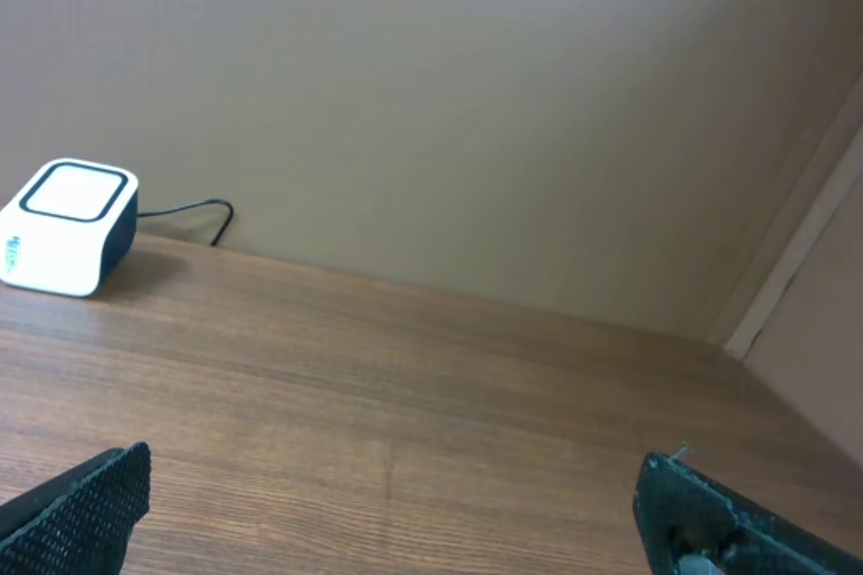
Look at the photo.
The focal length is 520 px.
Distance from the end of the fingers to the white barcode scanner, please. 450 mm
